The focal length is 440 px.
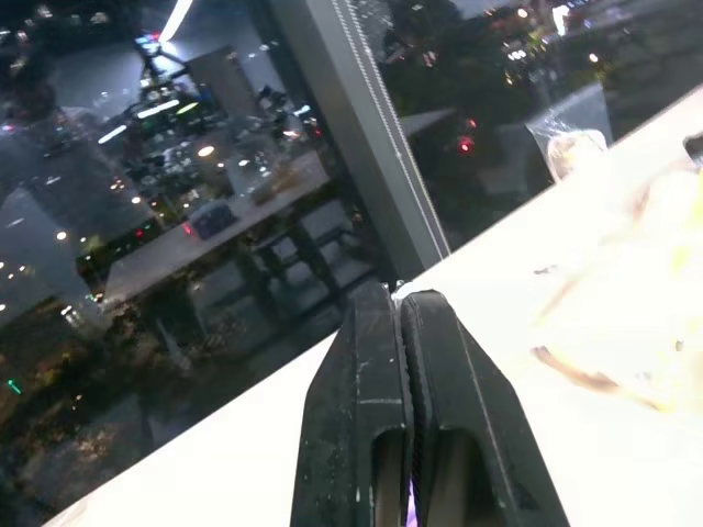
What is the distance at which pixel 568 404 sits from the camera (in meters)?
0.254

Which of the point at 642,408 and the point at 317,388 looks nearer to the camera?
the point at 317,388

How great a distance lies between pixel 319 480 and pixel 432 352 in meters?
0.027

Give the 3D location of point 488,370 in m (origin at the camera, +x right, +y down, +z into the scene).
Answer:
(0.022, 0.017, 0.071)

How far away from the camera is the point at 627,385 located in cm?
23.7

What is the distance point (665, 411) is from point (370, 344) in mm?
231

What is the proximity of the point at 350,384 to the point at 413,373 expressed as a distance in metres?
0.010

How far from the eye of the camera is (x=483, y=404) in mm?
64

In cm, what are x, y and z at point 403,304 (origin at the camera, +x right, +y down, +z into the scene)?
(1.1, 0.8, 9.0)

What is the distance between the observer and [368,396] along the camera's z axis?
0.209ft

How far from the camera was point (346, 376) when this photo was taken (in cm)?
6.9

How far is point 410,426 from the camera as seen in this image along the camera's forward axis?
0.061 metres

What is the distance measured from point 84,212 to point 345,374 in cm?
97.2

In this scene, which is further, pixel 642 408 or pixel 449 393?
pixel 642 408

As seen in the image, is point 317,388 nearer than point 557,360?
Yes

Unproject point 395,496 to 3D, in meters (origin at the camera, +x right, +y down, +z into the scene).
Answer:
(0.007, 0.036, 0.066)

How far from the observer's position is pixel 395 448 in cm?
6.1

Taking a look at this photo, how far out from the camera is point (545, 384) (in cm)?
26.5

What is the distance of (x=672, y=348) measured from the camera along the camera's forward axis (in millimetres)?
226
